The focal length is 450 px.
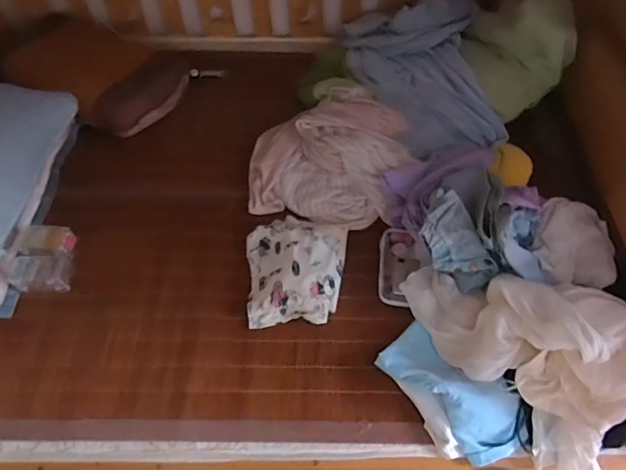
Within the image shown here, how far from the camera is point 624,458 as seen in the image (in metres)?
1.010

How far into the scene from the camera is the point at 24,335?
111.5 centimetres

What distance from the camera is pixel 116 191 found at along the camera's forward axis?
1.443 m

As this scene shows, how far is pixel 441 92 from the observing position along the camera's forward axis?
4.816 ft

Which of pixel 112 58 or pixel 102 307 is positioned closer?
pixel 102 307

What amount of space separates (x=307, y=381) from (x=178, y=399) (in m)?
0.292

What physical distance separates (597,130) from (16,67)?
211.6 centimetres

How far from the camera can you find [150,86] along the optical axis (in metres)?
1.658

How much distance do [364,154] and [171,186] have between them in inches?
24.55

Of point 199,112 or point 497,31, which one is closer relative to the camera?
point 497,31

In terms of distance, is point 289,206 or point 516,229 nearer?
point 516,229

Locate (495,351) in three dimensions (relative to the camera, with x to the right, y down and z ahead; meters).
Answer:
(0.389, 0.248, 0.958)

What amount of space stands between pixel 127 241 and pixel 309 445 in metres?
0.795

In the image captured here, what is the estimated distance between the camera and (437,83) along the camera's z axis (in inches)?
57.90

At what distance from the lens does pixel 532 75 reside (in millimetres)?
1360

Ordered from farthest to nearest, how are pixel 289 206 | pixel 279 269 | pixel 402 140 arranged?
pixel 402 140, pixel 289 206, pixel 279 269

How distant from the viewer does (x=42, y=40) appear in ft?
5.819

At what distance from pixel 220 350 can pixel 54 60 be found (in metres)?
1.438

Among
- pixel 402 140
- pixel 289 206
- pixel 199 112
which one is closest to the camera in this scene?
pixel 289 206

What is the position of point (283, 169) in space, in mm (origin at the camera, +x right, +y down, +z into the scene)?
(-88, -195, 1362)

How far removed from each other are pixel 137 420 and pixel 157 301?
0.309 m

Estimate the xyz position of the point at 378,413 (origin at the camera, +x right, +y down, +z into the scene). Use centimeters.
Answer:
(14.9, 40.3, 101.3)

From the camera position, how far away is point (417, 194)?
1.256 meters
